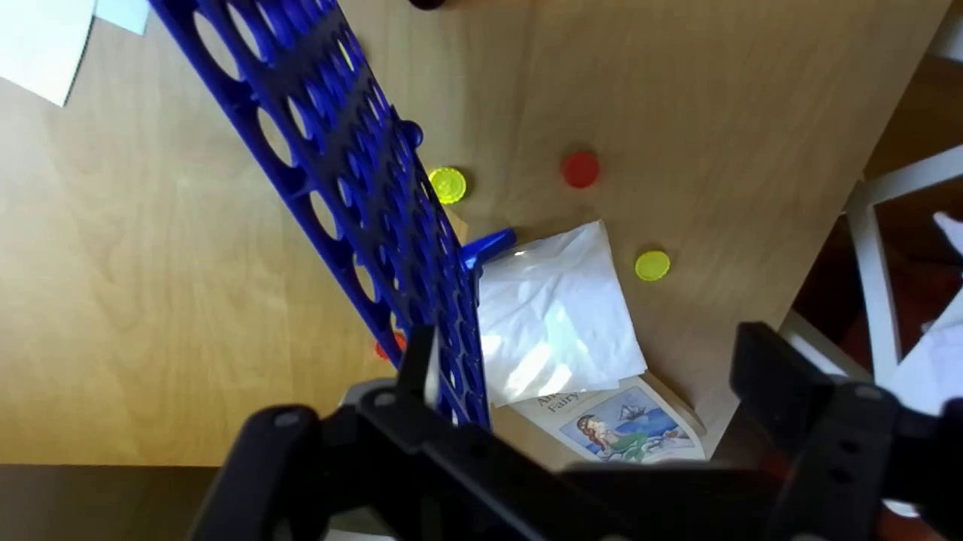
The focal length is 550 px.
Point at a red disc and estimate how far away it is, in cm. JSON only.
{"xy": [580, 166], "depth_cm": 45.8}
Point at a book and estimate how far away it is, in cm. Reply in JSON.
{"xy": [630, 423], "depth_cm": 60.2}
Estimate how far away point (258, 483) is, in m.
0.09
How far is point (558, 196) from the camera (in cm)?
47.5
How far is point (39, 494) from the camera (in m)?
0.61
